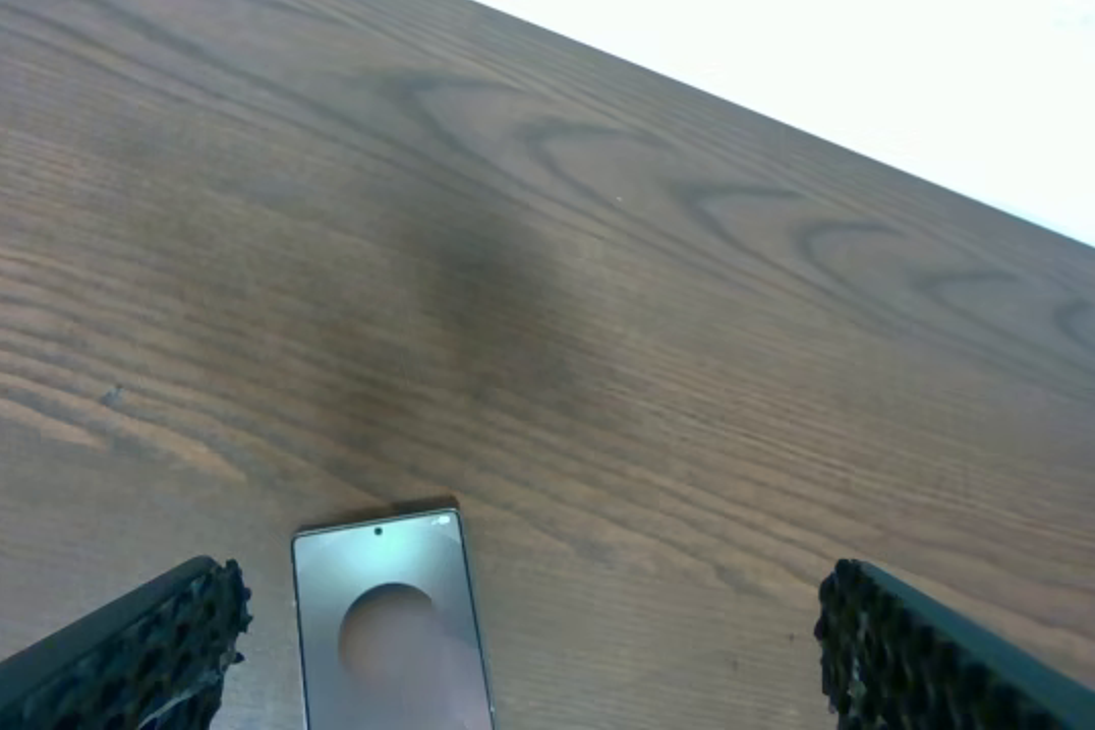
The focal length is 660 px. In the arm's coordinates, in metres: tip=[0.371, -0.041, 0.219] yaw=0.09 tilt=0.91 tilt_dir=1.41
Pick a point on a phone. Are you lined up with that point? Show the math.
Phone: pixel (395, 672)
Going straight down, the gripper lands at: (375, 635)
Error right in the picture ≈ 0.010 m
Error up in the picture ≈ -0.015 m
Picture right, in the arm's axes = (cos(yaw), sin(yaw)) = (cos(0.09), sin(0.09)) = (0.996, 0.090)
Picture up, in the arm's axes = (-sin(yaw), cos(yaw)) = (-0.090, 0.996)
Move = error right * picture right + error up * picture up = 0.010 * (0.996, 0.090) + (-0.015) * (-0.090, 0.996) = (0.011, -0.014) m
Target = tip + move = (0.371, -0.041) + (0.011, -0.014) = (0.382, -0.055) m
Length of the move = sqrt(0.011^2 + (-0.014)^2) = 0.018 m
Lined up (within 0.02 m)? 0.018 < 0.02, so yes
